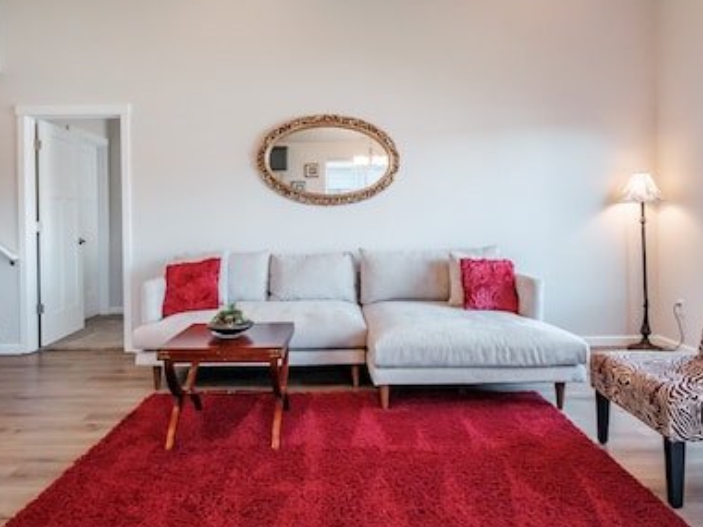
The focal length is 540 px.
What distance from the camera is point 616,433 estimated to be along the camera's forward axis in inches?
115

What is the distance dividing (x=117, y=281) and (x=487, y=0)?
5252 mm

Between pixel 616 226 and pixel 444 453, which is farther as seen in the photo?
pixel 616 226

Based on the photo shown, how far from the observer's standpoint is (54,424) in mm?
3018

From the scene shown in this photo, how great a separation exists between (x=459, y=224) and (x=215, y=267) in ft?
6.67

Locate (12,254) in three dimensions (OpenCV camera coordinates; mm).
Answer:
(-2843, -84, 4469)

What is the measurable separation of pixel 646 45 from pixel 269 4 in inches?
125

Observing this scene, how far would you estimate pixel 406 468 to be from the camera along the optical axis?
247cm

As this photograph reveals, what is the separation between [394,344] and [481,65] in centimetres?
263

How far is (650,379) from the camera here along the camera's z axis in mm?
2307

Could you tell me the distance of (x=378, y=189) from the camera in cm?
452

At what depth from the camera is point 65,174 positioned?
5186 millimetres

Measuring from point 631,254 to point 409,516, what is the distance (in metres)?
3.52

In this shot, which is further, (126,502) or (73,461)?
(73,461)

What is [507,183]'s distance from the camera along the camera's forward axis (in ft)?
15.1

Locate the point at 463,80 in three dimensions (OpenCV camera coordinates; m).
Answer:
(0.94, -1.55, 4.50)

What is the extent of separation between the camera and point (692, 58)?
4093 mm

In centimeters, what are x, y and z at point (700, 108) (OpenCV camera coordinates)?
(259, -117, 406)

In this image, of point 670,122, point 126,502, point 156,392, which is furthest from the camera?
point 670,122

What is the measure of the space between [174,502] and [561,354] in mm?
2219

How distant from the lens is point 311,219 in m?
4.56

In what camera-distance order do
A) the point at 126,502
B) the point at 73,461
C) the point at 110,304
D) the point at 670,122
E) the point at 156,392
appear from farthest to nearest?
the point at 110,304 > the point at 670,122 > the point at 156,392 > the point at 73,461 > the point at 126,502

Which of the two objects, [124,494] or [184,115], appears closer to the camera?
[124,494]
